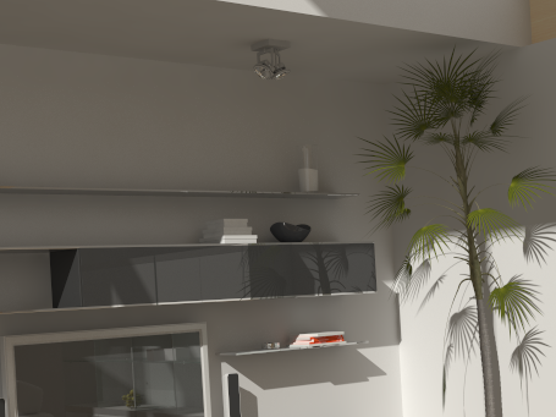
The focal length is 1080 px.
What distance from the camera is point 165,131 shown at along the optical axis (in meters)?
6.06

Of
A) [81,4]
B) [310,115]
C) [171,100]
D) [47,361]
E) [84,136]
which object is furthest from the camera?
[310,115]

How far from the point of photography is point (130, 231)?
5842mm

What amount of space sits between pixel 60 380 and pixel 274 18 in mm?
2080

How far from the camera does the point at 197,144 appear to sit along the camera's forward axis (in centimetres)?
619

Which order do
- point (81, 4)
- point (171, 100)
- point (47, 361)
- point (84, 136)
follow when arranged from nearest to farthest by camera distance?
point (81, 4) < point (47, 361) < point (84, 136) < point (171, 100)

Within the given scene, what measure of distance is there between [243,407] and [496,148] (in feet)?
6.97

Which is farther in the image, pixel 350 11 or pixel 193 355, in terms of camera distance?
pixel 193 355

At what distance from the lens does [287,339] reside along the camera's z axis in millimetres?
6468

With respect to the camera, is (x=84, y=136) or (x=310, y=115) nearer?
(x=84, y=136)

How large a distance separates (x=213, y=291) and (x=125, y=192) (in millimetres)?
702

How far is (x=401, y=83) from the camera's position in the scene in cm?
709

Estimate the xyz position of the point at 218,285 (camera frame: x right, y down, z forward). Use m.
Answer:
(-0.32, 0.41, 5.81)

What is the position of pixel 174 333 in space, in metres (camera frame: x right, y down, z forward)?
(-0.57, 0.68, 5.85)

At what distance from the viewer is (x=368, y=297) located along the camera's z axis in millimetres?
6930

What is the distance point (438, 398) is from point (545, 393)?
82cm

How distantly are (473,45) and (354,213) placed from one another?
1.31 m

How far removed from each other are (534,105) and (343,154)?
4.06 feet

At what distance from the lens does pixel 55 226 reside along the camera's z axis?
18.2ft

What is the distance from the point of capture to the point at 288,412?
6.42 m

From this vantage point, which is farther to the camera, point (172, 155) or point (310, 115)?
point (310, 115)

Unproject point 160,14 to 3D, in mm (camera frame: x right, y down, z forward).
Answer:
(-550, -901, 5147)

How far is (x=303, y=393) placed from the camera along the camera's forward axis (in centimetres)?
650
